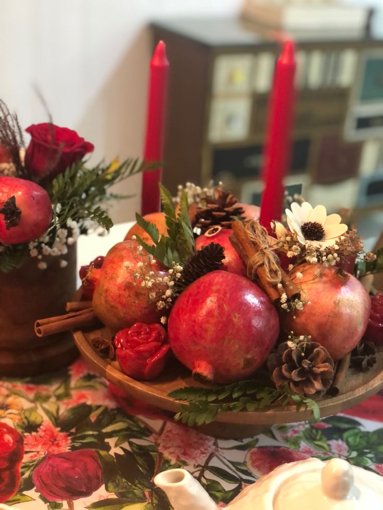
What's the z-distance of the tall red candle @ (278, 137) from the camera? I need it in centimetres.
79.9 cm, roughly.
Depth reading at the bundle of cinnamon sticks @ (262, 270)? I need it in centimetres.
The depth is 76.1 cm.
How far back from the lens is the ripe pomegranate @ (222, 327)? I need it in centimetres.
Maybe 72.9 cm.
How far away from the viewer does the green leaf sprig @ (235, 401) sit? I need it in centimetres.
Maybe 73.9 cm.
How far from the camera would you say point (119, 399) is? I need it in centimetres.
About 87.7 cm.
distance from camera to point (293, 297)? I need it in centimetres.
It's 75.4 cm away.
